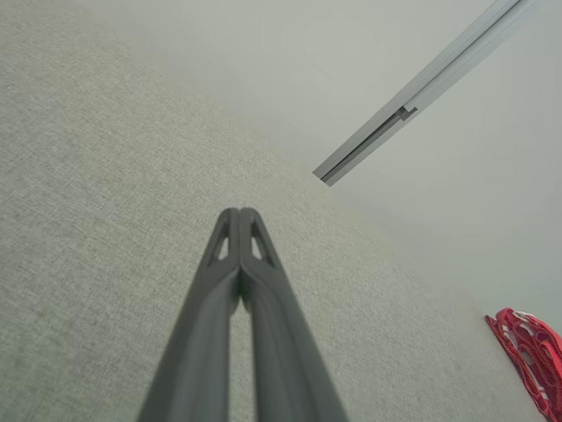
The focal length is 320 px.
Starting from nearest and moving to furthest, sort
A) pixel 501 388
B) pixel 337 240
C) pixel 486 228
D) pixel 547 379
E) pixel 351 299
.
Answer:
1. pixel 351 299
2. pixel 337 240
3. pixel 501 388
4. pixel 547 379
5. pixel 486 228

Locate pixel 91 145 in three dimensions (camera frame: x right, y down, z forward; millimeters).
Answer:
(-132, -46, 210)

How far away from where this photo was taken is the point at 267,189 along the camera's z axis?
13.12 inches

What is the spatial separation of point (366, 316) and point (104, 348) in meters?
0.225

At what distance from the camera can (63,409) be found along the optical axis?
0.405 feet

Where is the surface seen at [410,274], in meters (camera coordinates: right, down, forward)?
(0.169, 0.083, 0.447)

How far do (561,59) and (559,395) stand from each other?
0.584 metres

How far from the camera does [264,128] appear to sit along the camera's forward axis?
2.427 ft

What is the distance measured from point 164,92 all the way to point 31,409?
0.974 ft

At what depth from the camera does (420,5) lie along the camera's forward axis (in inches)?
23.19

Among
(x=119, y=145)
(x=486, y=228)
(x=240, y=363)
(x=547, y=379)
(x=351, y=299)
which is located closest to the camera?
(x=240, y=363)

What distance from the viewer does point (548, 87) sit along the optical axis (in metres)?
0.659

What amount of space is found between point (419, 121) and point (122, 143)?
66.0cm

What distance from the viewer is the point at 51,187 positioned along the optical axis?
172 millimetres

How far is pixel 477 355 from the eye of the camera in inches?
16.82

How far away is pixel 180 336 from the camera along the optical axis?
0.200 feet

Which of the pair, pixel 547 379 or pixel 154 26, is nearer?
pixel 547 379

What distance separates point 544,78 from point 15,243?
2.837ft

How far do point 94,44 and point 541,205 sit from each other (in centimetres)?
96.2

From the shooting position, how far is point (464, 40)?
2.041 ft

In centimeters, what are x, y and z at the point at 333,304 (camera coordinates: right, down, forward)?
(4.3, 7.7, 28.0)

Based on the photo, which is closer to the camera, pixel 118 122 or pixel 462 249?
pixel 118 122

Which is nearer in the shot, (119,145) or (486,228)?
(119,145)
